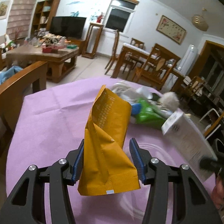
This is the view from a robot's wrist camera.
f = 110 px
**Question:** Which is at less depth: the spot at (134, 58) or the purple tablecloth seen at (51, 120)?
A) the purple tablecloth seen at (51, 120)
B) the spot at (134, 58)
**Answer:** A

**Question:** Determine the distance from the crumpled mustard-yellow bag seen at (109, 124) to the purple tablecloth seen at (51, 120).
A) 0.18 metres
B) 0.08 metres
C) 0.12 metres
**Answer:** C

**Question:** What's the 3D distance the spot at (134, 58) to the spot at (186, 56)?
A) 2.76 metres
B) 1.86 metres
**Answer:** B

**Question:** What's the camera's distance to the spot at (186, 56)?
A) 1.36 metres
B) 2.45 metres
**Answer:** B

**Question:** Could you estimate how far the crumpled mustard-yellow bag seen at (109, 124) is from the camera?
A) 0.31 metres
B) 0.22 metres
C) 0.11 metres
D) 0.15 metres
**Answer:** C

